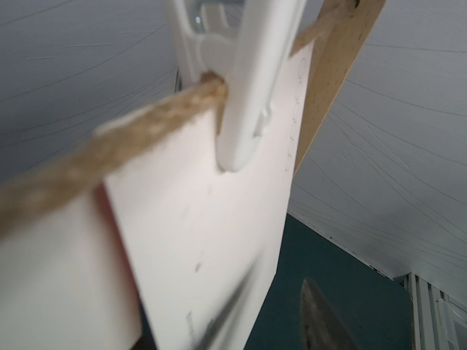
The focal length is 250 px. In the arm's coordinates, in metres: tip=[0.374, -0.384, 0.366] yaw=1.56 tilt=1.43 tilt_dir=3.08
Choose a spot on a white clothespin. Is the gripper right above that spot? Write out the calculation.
White clothespin: pixel (263, 71)
Where the gripper would land: (237, 313)
Gap right in the picture ≈ -0.019 m (measured in the arm's xy plane; from this camera angle, the point appears right of the landing spot)
Gap up in the picture ≈ 0.005 m
Picture right, in the arm's axes = (cos(yaw), sin(yaw)) = (cos(1.56), sin(1.56)) = (0.011, 1.000)
Picture up, in the arm's axes = (-sin(yaw), cos(yaw)) = (-1.000, 0.011)
Move = gap right · picture right + gap up · picture up = -0.019 · (0.011, 1.000) + 0.005 · (-1.000, 0.011) = (-0.005, -0.019) m
Target = tip + move = (0.374, -0.384) + (-0.005, -0.019) = (0.369, -0.403) m
Distance to move = √((-0.005)² + (-0.019)²) = 0.01965 m
Lined up (within 0.02 m)? 0.01965 < 0.02, so yes
